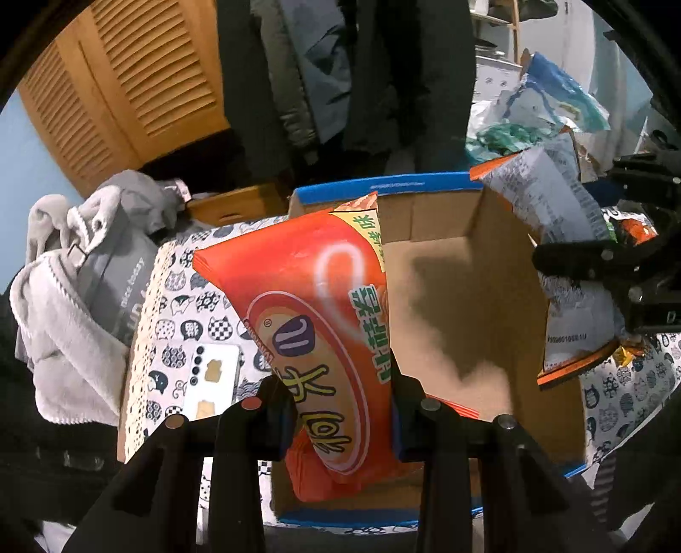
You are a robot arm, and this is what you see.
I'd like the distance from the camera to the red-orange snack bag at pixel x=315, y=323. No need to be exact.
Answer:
0.09 m
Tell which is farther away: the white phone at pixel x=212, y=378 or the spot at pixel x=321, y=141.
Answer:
the spot at pixel x=321, y=141
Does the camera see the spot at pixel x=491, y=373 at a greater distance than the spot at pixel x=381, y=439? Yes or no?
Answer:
yes
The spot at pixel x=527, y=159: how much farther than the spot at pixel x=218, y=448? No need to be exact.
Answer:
0.05 m
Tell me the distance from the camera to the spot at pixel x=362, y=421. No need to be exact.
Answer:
0.09 m
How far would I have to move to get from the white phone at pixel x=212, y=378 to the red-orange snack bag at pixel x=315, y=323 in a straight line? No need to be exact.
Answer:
0.27 m
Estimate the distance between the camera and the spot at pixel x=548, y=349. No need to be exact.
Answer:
0.11 m
